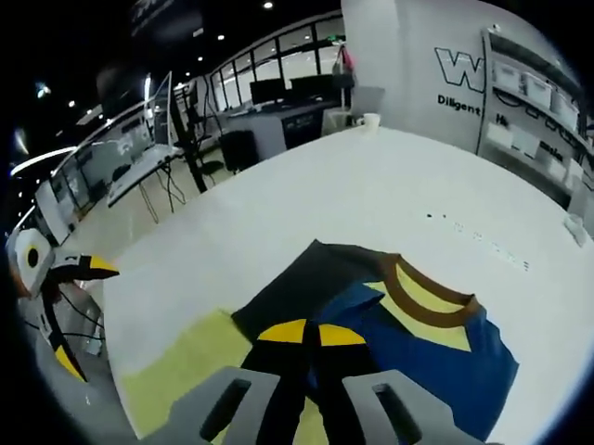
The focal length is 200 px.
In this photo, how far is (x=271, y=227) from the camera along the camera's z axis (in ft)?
1.058

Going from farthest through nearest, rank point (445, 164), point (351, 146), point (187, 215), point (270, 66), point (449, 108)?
1. point (270, 66)
2. point (449, 108)
3. point (351, 146)
4. point (445, 164)
5. point (187, 215)

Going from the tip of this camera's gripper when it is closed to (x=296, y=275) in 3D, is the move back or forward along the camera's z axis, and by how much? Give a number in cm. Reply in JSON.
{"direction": "forward", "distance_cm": 10.7}

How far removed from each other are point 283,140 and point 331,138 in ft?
4.617

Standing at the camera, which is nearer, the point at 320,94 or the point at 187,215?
the point at 187,215

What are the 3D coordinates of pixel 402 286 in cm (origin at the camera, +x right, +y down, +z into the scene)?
(11.2, 6.4, 20.8)

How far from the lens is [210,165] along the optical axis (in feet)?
8.945

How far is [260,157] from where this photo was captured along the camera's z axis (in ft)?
7.522

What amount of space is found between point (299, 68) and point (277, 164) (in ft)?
12.262

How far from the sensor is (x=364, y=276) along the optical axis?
0.743 ft

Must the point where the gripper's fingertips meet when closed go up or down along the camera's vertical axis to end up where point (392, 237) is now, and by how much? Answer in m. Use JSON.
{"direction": "up", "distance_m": 0.047}

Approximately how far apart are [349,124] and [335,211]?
82.65 inches

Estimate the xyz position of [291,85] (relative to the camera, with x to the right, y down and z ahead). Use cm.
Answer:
(-31.0, -282.1, 299.8)

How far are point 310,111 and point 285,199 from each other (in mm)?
1988

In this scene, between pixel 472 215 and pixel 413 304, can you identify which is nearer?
pixel 413 304

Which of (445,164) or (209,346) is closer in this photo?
(209,346)

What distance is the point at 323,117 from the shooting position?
1.968 m

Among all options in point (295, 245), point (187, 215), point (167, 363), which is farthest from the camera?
point (187, 215)

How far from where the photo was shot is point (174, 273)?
265mm

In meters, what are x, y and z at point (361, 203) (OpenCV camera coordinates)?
(0.097, -0.052, 0.346)

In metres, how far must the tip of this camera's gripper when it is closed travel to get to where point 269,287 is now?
0.112

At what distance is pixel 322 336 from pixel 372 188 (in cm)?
34.8

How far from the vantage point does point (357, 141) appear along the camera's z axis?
0.629 metres

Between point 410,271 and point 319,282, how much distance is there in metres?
0.117

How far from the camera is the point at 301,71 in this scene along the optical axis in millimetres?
2824

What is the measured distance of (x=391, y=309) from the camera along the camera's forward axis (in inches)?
7.48

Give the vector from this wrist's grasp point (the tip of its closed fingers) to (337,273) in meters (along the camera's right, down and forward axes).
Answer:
(0.024, -0.006, 0.105)
